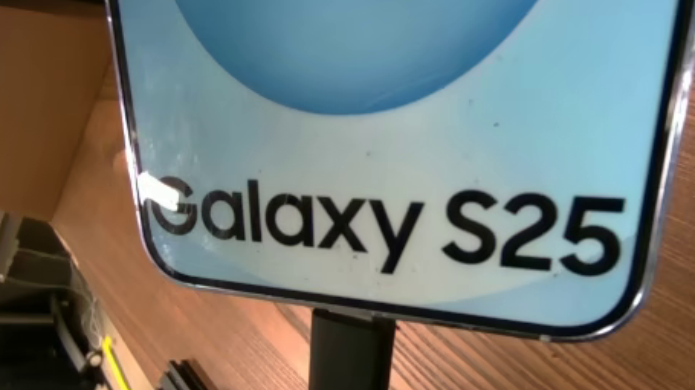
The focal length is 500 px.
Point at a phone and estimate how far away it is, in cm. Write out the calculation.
Position in the image: (402, 144)
Endpoints: (130, 165), (672, 165)
Span in pixels = 672 − 130 = 542 px
Real span ≈ 6.9 cm
Depth = focal length × real span ÷ span in pixels = 500 × 6.9 ÷ 542 = 6.4 cm
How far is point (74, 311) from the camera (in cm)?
224.1
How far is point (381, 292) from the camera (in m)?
0.065
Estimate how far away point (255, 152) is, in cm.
6.5
